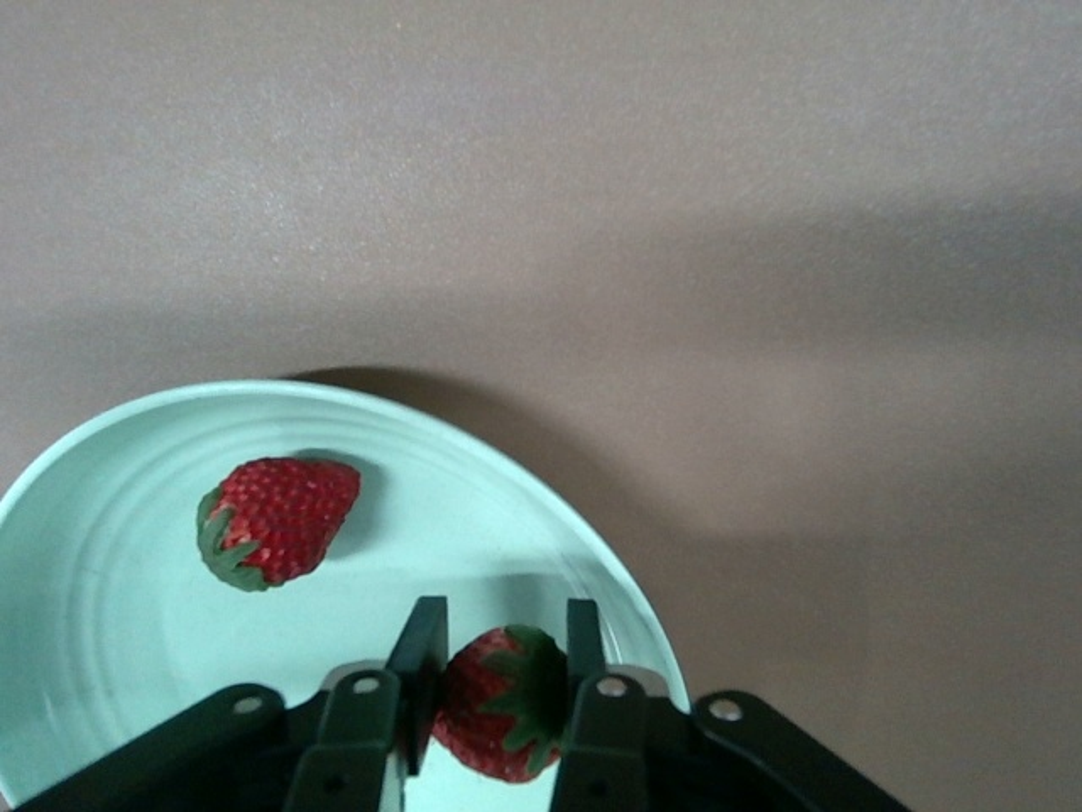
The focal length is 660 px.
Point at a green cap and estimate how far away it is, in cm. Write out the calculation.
Location: (543, 691)
Edge pixels: (522, 746), (526, 626)
Apparent span = √((526 - 522)² + (746 - 626)²) = 120 px
True span ≈ 2.5 cm
Depth = focal length × true span / apparent span = 660 × 2.5 / 120 = 13.8 cm
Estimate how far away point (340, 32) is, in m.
0.148
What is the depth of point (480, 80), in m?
0.147
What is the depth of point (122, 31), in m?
0.155
